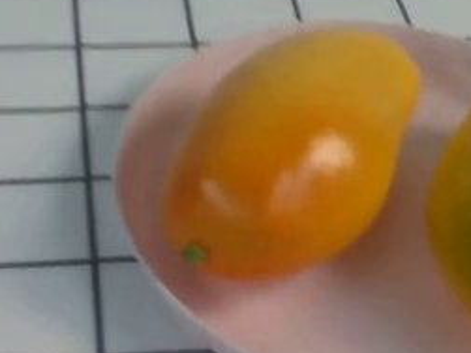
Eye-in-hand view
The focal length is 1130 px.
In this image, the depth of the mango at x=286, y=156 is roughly 33.6 cm.
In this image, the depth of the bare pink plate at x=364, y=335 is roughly 35.3 cm.
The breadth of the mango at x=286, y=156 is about 6.5 cm.
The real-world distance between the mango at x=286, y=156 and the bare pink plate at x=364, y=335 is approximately 6.4 cm.
